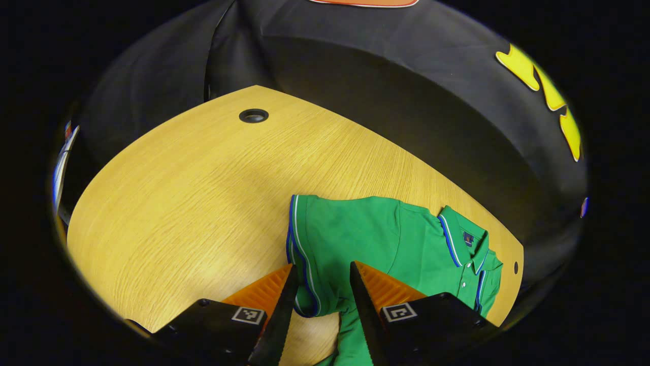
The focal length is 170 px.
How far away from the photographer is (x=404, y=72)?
0.551 feet

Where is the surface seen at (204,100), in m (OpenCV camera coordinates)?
(-0.385, -0.308, 0.352)

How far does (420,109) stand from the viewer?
0.664 feet

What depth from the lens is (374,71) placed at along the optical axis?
0.620ft

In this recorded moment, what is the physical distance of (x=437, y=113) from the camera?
7.59 inches

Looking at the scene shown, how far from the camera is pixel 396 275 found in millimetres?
153

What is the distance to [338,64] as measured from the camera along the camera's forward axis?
0.199m

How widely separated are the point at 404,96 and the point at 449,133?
105 mm

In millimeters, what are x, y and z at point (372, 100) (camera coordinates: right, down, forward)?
(82, -160, 231)

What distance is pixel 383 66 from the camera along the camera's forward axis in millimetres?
175

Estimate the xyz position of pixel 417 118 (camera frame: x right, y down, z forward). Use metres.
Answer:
(0.155, -0.126, 0.218)

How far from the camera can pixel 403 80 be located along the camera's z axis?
17.9 cm

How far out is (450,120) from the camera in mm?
189

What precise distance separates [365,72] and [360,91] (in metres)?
0.042
